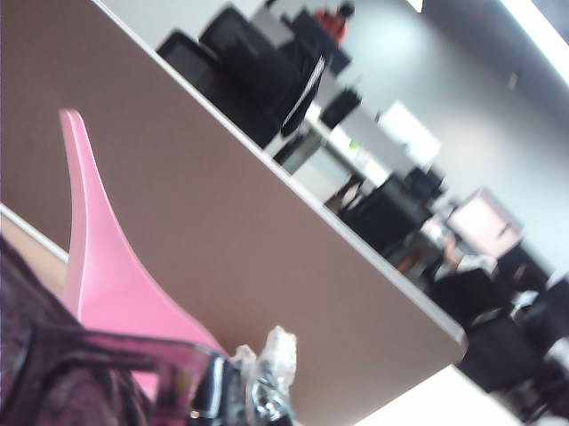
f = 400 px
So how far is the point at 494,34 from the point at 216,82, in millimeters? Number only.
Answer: 3773
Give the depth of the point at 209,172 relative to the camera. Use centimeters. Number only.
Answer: 52.4
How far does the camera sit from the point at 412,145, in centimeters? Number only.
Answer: 412.4
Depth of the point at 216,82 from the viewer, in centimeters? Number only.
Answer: 135.5
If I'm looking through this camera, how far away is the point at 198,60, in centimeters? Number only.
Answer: 132.9
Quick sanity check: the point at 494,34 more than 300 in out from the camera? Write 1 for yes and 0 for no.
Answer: 0
